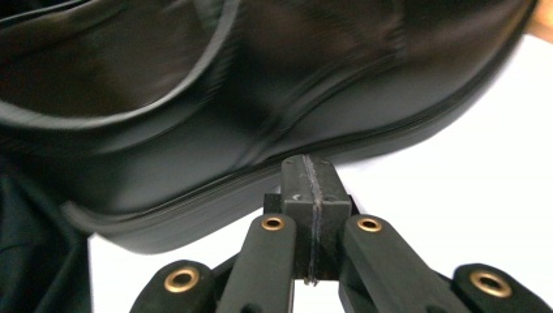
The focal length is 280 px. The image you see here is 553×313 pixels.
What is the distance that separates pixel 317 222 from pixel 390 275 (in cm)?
2.6

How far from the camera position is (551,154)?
0.438ft

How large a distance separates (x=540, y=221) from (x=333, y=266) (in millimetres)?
106

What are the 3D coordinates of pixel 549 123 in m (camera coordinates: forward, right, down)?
(0.141, 0.137, -0.017)

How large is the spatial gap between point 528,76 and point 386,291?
0.587 feet

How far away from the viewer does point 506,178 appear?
0.134 metres

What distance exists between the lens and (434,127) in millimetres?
156

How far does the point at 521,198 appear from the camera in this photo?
0.128 metres

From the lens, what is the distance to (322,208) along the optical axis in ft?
0.247

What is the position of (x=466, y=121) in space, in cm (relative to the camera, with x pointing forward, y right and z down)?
(15.5, 10.5, -1.9)

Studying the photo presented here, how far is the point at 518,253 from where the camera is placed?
118 millimetres

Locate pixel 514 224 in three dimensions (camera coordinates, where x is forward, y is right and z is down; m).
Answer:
(0.124, 0.105, 0.030)

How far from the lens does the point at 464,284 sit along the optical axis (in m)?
0.054

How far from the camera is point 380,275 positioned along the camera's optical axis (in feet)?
0.178

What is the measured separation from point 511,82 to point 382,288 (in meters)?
0.171

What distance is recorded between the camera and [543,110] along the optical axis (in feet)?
0.479
